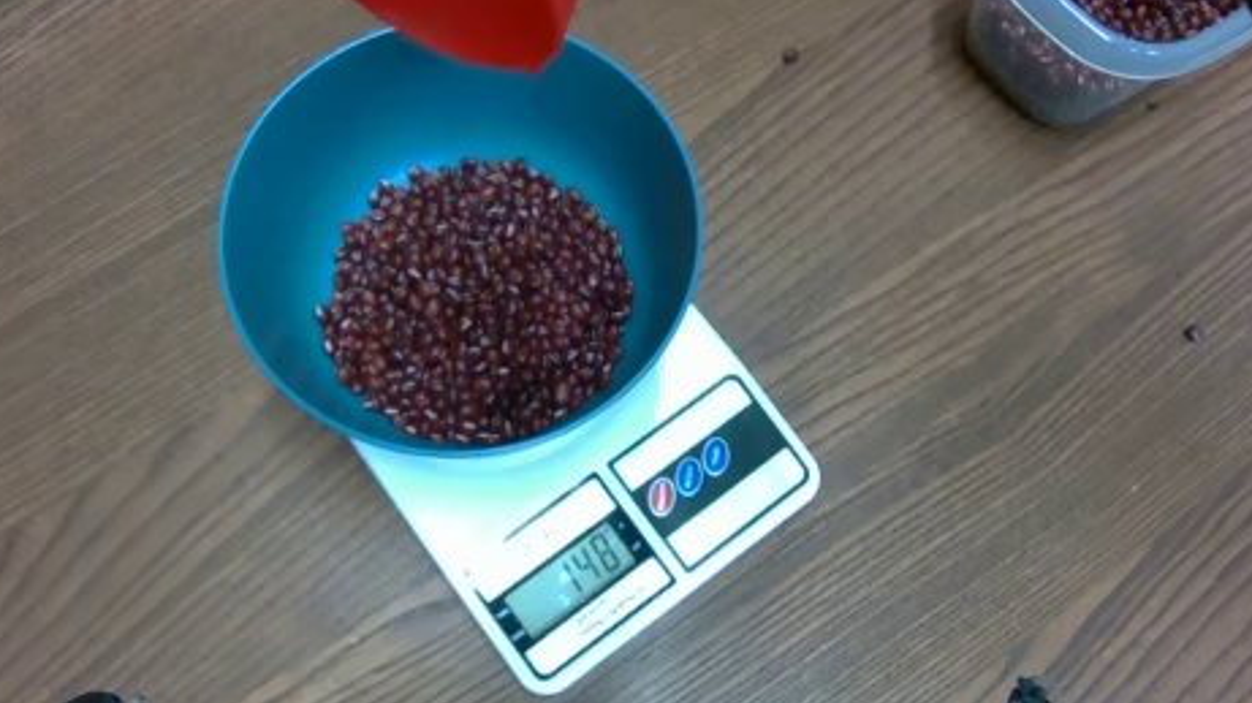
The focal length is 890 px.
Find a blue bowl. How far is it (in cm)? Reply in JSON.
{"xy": [389, 109], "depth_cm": 34.8}
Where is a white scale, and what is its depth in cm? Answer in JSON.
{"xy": [577, 530], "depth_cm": 35.8}
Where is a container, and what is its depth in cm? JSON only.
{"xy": [1065, 66], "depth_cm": 38.1}
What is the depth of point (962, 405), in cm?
39.4
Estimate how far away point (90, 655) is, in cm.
36.3
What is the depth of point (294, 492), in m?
0.382
